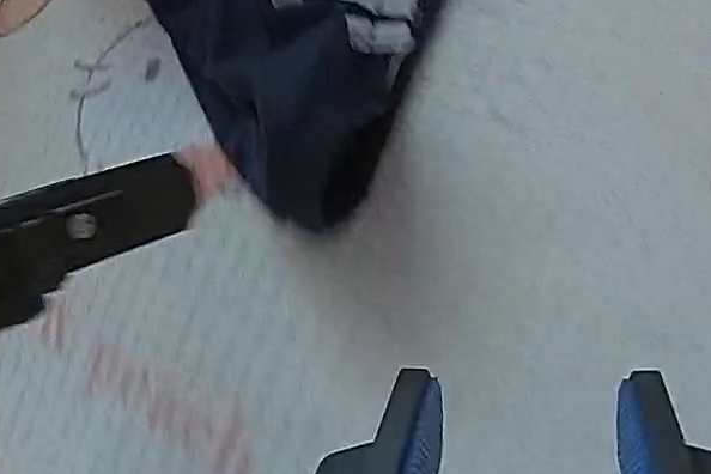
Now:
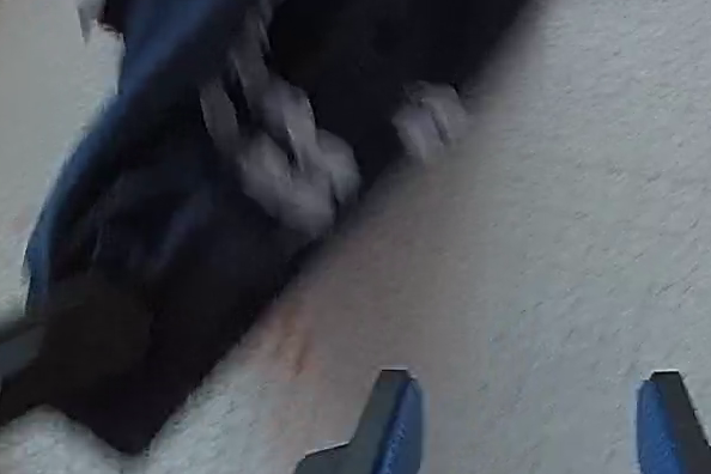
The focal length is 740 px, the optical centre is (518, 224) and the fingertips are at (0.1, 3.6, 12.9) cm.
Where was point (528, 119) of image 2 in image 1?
[475, 252]
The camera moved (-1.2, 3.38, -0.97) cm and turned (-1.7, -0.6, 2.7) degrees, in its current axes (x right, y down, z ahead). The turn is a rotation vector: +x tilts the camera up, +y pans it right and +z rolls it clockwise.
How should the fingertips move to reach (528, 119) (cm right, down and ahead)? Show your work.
Match in image 1: (475, 252)
Lens distortion: small
Without the rotation = (475, 252) rotated by (1.7, 0.6, -2.7) degrees = (484, 232)
Parallax in y = 232 − 119 = 113 px
Pixels from centre = 232 − 224 = 8 px
Depth = (focal length × move down − pixels from centre × move ahead) / parallax = (740 × 3.38 − 8 × (-0.97)) / 113 = (2501.2 − (-7.76)) / 113 = 2508.96 / 113 = 22.2 cm
Right of the camera = (x − centre x) × depth / focal length = (528 − 518) × 22.2 / 740 = 0.3 cm
Down from the camera = (y − centre y) × depth / focal length = (119 − 224) × 22.2 / 740 = -3.1 cm
From the fingertips = (right, down, depth) − fingertips = (0.3, -3.1, 22.2) − (0.1, 3.6, 12.9) = (0.2, -6.7, 9.3) cm
Between the fingers? no
